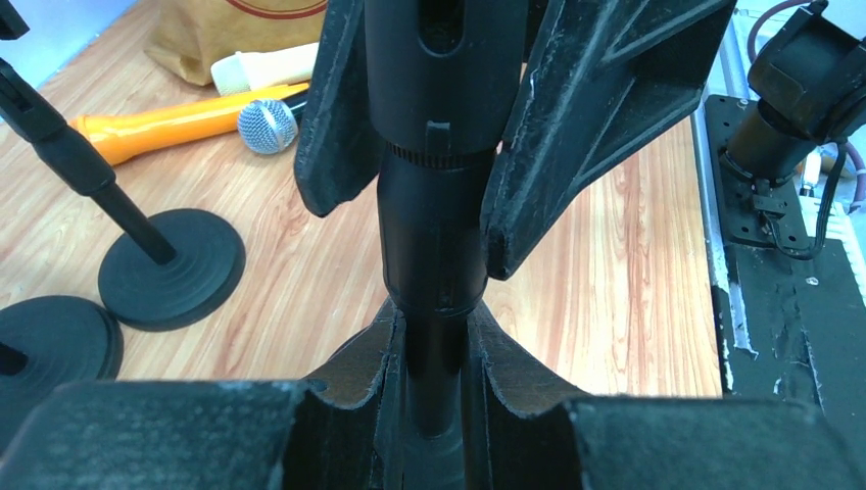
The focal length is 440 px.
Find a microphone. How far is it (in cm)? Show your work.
Position in the image: (244, 71)
Endpoints: (263, 53), (269, 86)
Size in pixels = √((269 − 263)² + (86 − 53)²) = 34 px
True size ≈ 3.4 cm
Depth = focal length × true size ÷ size in pixels = 440 × 3.4 ÷ 34 = 44.0 cm
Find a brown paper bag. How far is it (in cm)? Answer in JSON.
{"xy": [205, 30], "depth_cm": 42.9}
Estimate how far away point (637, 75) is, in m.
0.104
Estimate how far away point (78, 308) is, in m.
0.326
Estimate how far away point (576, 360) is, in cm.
33.1
